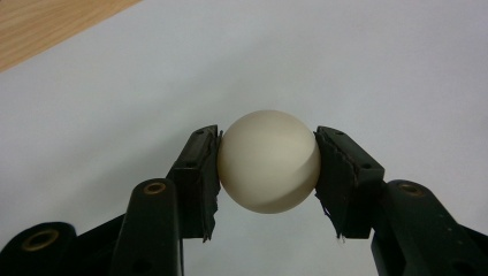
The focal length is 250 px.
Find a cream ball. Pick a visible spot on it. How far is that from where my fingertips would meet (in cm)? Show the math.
Where the fingertips would meet: at (265, 154), depth ≈ 11.4 cm
Cream ball: at (268, 161), depth ≈ 8.4 cm
Ahead = object depth - fingertip depth = 8.4 - 11.4 = -3.0 cm
Right of the fingertips ≈ -0.1 cm
Down from the fingertips ≈ 0.0 cm
Straight-line distance = √(ahead² + right² + down²) = √((-3.0)² + (-0.1)² + 0.0²) = 3.0 cm
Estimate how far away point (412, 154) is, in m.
0.226
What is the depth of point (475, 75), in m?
0.256
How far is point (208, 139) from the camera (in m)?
0.094
